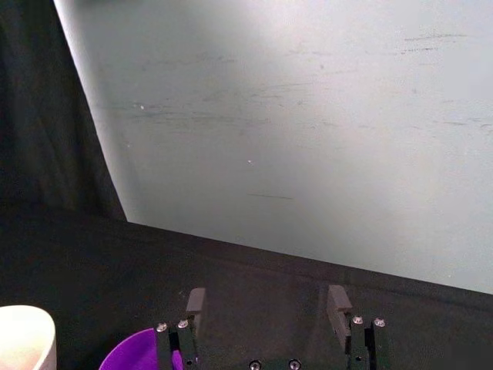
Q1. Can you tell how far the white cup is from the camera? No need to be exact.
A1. 26 centimeters

